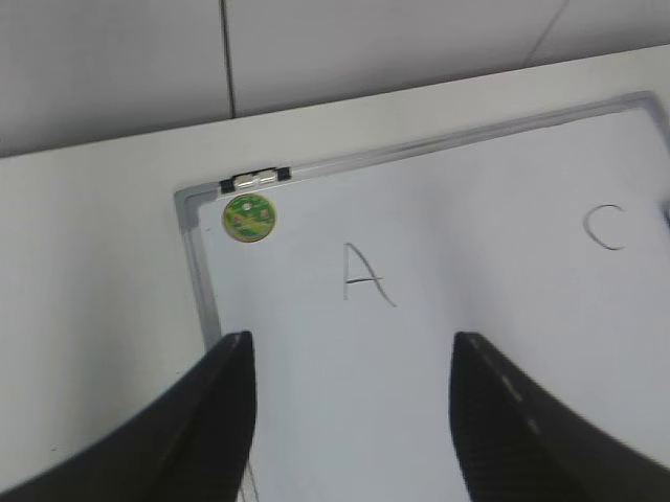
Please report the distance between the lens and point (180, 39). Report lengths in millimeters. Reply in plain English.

Measured from the camera, point (180, 39) is 497 millimeters away.

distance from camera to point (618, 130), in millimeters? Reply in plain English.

The distance from the camera to point (618, 130) is 660 millimeters.

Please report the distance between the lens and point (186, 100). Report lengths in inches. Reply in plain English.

The estimated depth of point (186, 100) from the camera is 22.9 inches.

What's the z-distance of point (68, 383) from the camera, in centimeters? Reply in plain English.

Seen from the camera, point (68, 383) lies at a depth of 47.9 centimeters.

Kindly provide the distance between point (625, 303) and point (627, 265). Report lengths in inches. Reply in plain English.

Going straight from point (625, 303) to point (627, 265) covers 1.8 inches.

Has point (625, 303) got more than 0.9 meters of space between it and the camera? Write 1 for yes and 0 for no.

0

